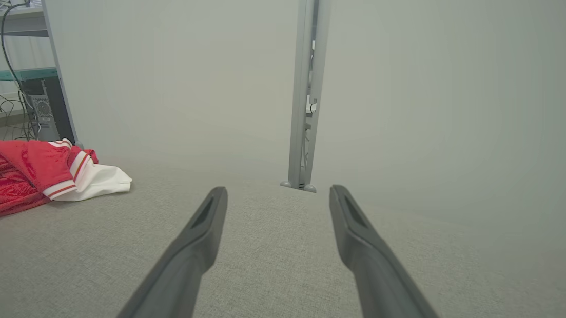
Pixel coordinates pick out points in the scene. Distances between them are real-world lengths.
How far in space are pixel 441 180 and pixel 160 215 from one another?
652 millimetres

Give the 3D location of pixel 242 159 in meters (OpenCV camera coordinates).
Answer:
(-0.132, 0.001, 0.823)

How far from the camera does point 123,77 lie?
877 millimetres

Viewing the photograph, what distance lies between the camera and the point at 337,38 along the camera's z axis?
0.636 meters

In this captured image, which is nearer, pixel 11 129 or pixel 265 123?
pixel 265 123

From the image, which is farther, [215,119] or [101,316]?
[215,119]

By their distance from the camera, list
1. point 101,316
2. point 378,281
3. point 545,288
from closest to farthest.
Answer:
point 378,281, point 101,316, point 545,288

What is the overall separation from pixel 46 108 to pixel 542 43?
2.275 m

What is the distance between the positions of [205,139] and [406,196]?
64.2 centimetres

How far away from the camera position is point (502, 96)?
55.7 centimetres

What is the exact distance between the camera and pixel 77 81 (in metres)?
0.959

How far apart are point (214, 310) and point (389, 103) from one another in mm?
597

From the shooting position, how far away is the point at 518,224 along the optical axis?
24.34 inches

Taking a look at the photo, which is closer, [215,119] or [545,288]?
[545,288]

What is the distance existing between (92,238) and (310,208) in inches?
12.09

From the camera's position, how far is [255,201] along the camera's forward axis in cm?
41.8

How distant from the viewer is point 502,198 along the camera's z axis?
0.615 m

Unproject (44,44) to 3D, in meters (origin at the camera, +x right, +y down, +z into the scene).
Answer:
(-1.955, -0.945, 1.984)

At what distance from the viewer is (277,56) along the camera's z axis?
0.687 metres

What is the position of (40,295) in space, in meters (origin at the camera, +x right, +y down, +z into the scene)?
(-0.239, 0.134, 0.226)

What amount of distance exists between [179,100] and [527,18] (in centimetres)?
89.3

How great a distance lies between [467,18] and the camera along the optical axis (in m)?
0.539

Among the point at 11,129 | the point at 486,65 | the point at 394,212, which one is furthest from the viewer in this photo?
the point at 11,129
